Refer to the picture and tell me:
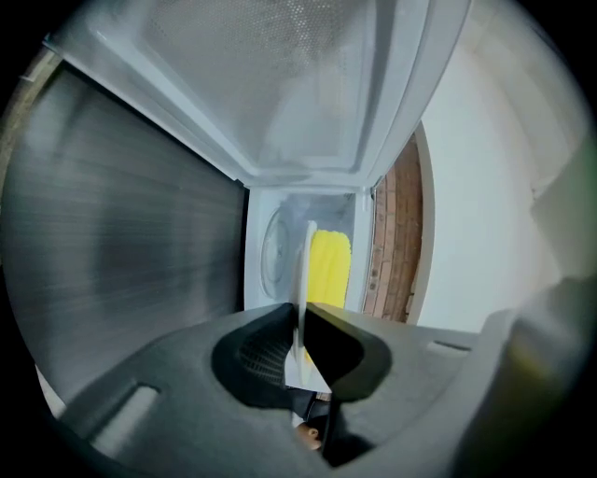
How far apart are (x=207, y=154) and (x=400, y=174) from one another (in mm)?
848

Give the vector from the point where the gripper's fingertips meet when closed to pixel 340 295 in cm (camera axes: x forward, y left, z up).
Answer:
(2.8, -3.5, -0.8)

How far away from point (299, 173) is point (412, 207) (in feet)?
2.369

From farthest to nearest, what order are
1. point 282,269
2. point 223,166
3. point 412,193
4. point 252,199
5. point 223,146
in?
point 412,193 → point 282,269 → point 252,199 → point 223,166 → point 223,146

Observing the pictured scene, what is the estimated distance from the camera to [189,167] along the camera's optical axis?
14.4cm

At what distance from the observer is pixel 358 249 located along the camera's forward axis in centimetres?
22.5

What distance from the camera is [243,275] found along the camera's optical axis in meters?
0.287

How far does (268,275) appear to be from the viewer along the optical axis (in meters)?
0.300

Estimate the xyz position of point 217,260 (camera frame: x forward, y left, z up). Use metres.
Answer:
(0.214, 0.136, -0.039)

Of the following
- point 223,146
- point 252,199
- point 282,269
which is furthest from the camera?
point 282,269

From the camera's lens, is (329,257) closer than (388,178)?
Yes

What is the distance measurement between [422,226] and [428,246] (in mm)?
135

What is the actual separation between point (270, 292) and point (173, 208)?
25.3 cm

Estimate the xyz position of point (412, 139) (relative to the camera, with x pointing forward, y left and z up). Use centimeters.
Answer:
(59.7, -67.2, 57.6)

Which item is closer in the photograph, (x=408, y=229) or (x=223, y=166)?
(x=223, y=166)

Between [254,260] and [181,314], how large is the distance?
0.509ft

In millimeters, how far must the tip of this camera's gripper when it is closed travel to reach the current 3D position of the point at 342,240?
71

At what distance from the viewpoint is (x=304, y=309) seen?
101mm

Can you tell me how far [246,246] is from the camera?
0.265 meters

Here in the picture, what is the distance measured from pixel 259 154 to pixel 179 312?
0.232 metres

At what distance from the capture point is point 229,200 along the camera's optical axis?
229 millimetres

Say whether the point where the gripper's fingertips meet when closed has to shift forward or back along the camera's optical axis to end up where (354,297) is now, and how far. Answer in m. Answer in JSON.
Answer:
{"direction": "forward", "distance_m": 0.114}

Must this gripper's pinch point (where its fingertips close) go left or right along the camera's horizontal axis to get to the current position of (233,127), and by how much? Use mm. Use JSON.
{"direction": "left", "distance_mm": 72}

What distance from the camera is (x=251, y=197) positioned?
0.854 feet

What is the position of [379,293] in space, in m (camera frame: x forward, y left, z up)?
(0.645, -0.416, -0.296)

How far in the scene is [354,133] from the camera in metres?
0.110
